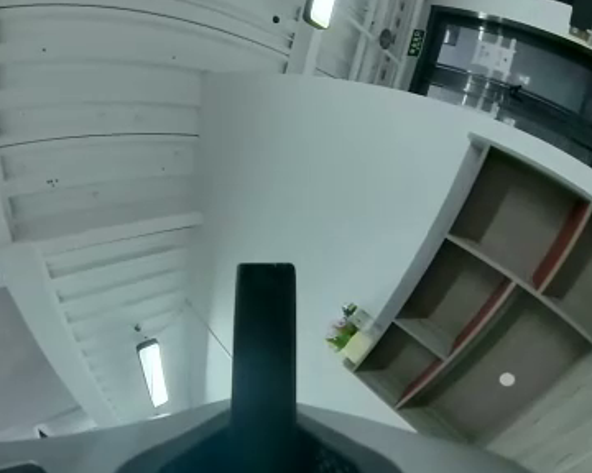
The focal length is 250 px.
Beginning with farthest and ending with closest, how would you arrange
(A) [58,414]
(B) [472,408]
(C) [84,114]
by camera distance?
(A) [58,414]
(C) [84,114]
(B) [472,408]

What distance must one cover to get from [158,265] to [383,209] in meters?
1.752

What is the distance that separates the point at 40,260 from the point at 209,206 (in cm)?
111.5

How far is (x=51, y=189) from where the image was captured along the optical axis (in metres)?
1.057

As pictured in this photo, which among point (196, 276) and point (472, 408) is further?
point (196, 276)

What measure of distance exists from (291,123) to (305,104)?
10.5cm

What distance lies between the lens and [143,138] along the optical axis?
1.369 metres

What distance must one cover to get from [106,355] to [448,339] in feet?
8.482

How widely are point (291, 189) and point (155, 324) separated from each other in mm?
1904

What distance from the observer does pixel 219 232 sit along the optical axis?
5.268 feet

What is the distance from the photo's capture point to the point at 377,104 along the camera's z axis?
2.640 feet

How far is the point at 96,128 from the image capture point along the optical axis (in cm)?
113.0

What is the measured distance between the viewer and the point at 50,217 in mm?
1099

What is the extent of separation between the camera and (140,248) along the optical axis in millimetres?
1653

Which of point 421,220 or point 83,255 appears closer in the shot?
point 421,220

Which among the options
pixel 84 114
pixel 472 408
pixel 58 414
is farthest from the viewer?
pixel 58 414

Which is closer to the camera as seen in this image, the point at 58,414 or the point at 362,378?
the point at 362,378

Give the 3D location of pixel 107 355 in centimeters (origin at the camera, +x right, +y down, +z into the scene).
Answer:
(-173.9, 107.4, 174.9)

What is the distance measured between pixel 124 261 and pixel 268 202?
1247mm

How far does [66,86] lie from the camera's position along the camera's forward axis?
0.914 metres

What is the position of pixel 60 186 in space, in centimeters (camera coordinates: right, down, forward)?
(-136.2, -34.0, 109.0)

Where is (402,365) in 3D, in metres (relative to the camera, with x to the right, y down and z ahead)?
(0.426, 0.493, 0.862)

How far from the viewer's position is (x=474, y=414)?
26.18 inches
